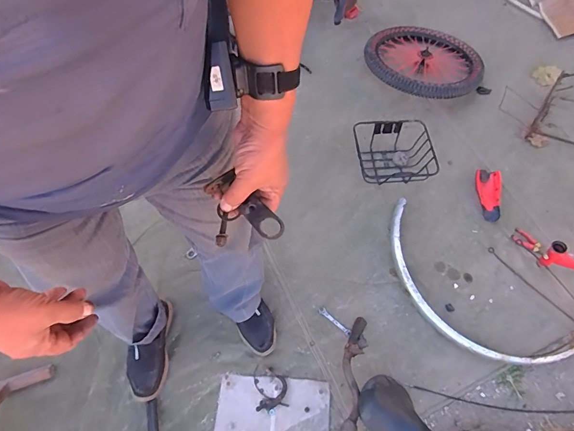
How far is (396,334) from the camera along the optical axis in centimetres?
105.0

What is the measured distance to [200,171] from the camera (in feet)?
1.76

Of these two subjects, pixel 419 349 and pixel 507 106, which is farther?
pixel 507 106

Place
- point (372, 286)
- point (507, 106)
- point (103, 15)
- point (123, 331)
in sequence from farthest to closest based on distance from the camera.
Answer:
1. point (507, 106)
2. point (372, 286)
3. point (123, 331)
4. point (103, 15)

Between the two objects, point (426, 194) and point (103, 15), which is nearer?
point (103, 15)

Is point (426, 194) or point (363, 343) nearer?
point (363, 343)

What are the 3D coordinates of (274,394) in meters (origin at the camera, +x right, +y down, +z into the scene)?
(-0.032, 0.476, 0.992)

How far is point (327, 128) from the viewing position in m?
1.45

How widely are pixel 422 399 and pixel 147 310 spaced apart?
749 millimetres

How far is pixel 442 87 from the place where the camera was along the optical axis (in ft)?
4.45

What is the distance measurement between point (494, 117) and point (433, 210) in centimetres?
51.8

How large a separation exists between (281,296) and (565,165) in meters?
1.10

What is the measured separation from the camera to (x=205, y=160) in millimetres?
533

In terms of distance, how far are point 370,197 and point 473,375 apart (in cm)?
62.6

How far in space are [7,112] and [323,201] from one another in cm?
110.2

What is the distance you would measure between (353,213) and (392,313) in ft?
1.17

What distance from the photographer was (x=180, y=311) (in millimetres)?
1104

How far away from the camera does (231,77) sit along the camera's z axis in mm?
396

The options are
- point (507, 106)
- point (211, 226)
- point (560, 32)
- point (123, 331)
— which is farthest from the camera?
point (560, 32)

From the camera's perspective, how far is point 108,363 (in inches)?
40.98

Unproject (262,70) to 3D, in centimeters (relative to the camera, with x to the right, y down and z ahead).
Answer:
(-2.5, -14.8, 38.2)

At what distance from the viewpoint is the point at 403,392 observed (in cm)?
91.5

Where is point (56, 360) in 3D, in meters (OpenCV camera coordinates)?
(-0.632, 0.398, 1.048)
